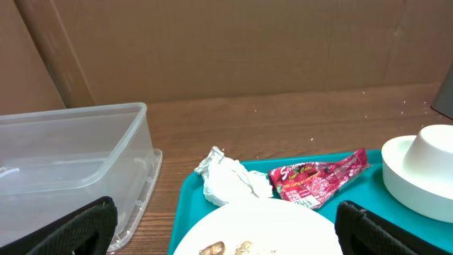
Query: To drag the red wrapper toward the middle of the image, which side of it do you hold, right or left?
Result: left
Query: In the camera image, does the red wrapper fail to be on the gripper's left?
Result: yes
